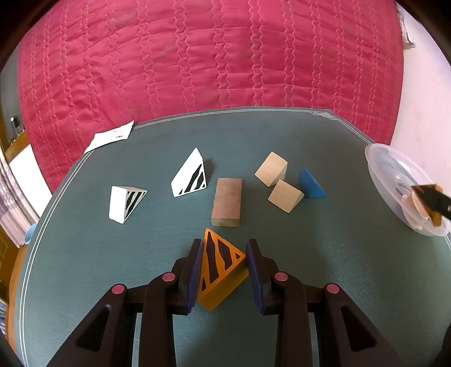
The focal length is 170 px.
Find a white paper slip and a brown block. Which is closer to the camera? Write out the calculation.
White paper slip: pixel (121, 133), depth ~ 38.0 cm
Brown block: pixel (227, 196), depth ~ 18.2 cm
Depths: 18.2 < 38.0
Answer: brown block
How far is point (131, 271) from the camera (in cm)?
13.8
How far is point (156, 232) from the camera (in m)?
0.169
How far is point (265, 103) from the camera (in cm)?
45.7
